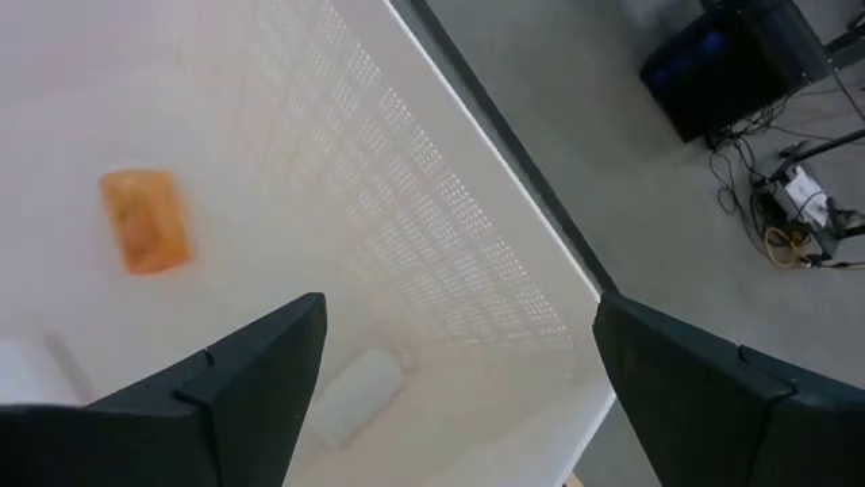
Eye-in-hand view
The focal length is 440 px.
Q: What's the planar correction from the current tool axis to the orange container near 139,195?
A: 21.1 centimetres left, 2.0 centimetres down
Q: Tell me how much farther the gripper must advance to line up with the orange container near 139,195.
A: 19.6 centimetres
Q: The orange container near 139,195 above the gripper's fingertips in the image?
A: yes
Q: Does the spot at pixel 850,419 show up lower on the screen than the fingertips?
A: yes
